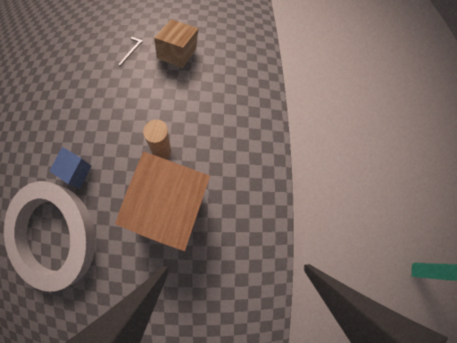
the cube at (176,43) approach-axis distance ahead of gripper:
8.3 cm
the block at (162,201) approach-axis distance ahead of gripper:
0.9 cm
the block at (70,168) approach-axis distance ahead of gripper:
4.5 cm
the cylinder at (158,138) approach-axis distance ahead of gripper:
3.7 cm
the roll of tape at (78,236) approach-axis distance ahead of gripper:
3.6 cm
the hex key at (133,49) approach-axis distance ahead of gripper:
11.2 cm
